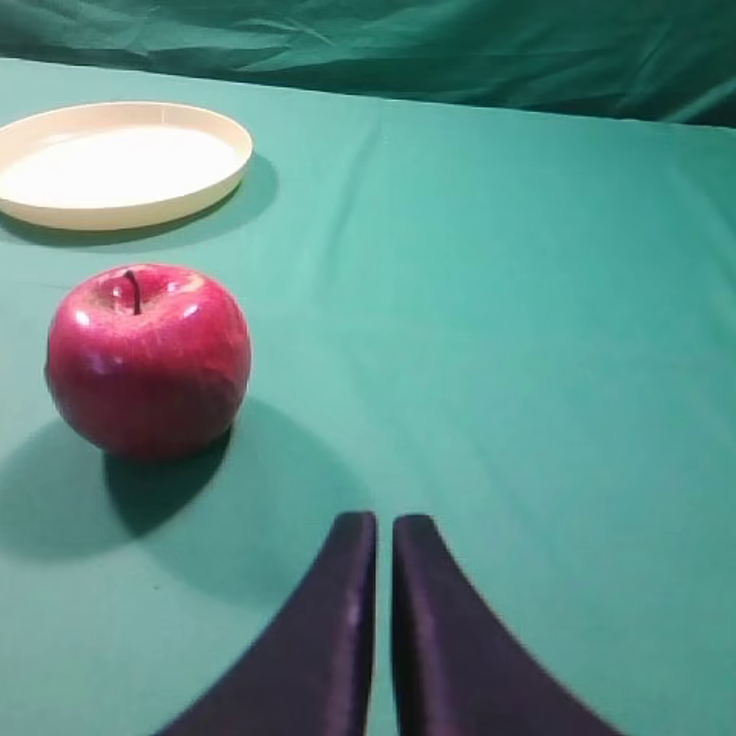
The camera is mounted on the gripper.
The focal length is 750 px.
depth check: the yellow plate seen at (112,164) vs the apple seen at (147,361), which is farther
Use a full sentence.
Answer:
From the camera's viewpoint, the farther of the yellow plate seen at (112,164) and the apple seen at (147,361) is the yellow plate.
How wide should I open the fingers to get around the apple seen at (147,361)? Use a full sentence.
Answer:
To grasp the apple seen at (147,361), the gripper must open about 7.6 cm.
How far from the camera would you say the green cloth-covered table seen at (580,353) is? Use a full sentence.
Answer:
The green cloth-covered table seen at (580,353) lies at roughly 38.5 cm from the camera.
